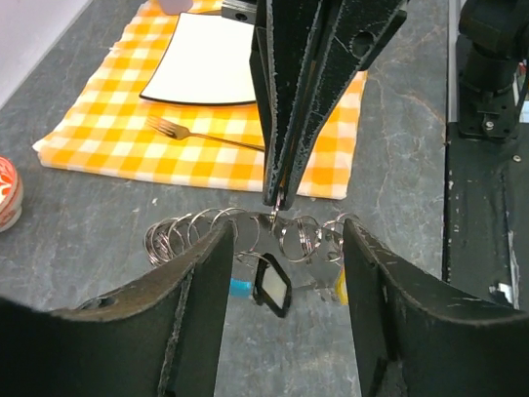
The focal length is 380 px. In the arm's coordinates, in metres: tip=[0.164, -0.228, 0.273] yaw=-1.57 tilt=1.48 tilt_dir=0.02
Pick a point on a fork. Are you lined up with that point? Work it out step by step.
Fork: at (179, 132)
Where the gripper would land if lowered vertically: (333, 354)
Offset right in the image ≈ -0.197 m
Offset up in the image ≈ 0.291 m
Image right, in the arm's axes = (cos(yaw), sin(yaw)) = (cos(-1.57), sin(-1.57)) = (0.001, -1.000)
Image up, in the arm's axes = (-sin(yaw), cos(yaw)) = (1.000, 0.001)
Move = offset right × image right + offset up × image up = -0.197 × (0.001, -1.000) + 0.291 × (1.000, 0.001) = (0.291, 0.197) m
New position = tip + move = (0.164, -0.228) + (0.291, 0.197) = (0.455, -0.031) m
Length of the move = √(0.291² + 0.197²) = 0.351 m
Lined up (within 0.02 m)? 0.351 ≥ 0.02, so no
